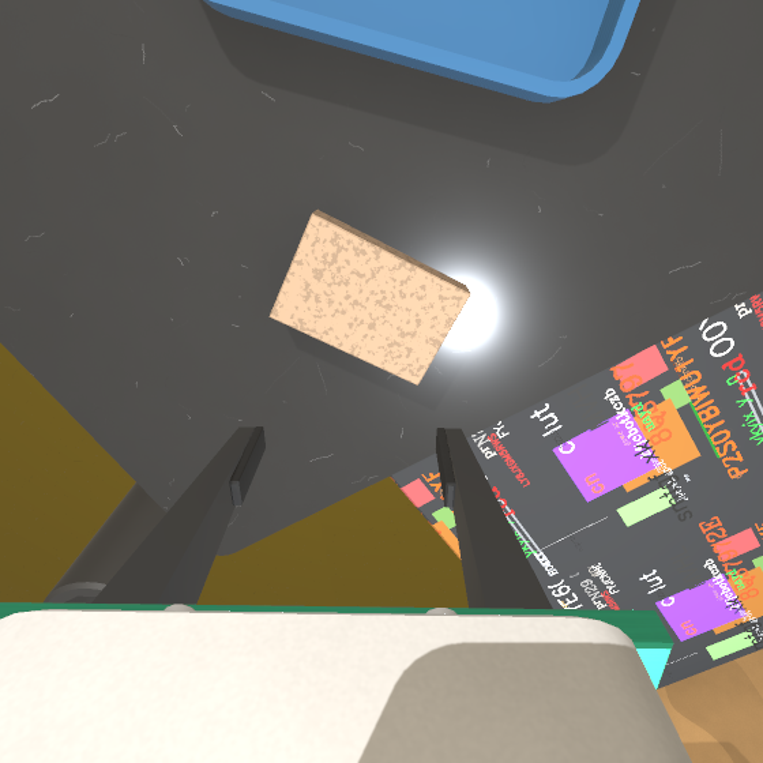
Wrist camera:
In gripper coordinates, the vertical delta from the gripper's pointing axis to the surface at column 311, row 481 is 132 millimeters down.
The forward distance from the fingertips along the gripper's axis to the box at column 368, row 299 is 140 millimeters.
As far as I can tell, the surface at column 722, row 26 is 225 millimeters from the camera.
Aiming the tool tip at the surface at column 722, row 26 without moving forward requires 160 millimeters right and 120 millimeters up.
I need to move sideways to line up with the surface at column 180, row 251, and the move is 104 millimeters left.
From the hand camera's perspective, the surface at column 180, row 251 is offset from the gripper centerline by 19 millimeters up.
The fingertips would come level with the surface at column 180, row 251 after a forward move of 161 millimeters.
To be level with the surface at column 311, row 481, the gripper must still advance 160 millimeters.
